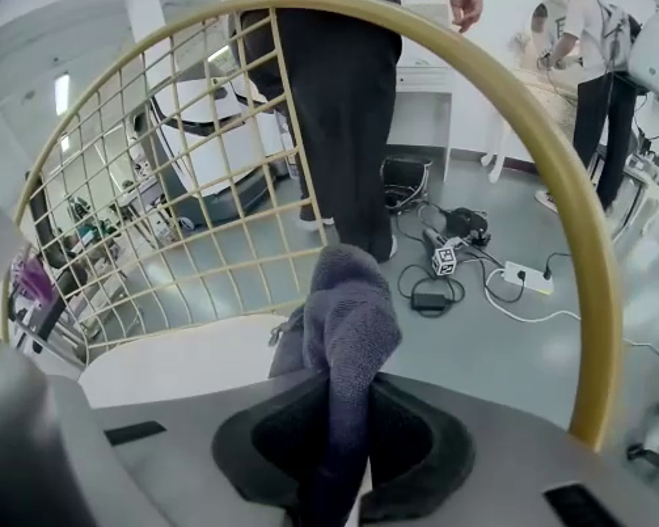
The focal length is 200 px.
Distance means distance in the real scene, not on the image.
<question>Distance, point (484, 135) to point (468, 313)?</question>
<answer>1.64 meters</answer>
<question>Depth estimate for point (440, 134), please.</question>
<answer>1.46 meters</answer>
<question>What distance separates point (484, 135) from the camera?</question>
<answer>1.25 meters</answer>
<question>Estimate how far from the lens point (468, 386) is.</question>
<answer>0.44 meters</answer>
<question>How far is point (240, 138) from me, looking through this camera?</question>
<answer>1.26 meters</answer>
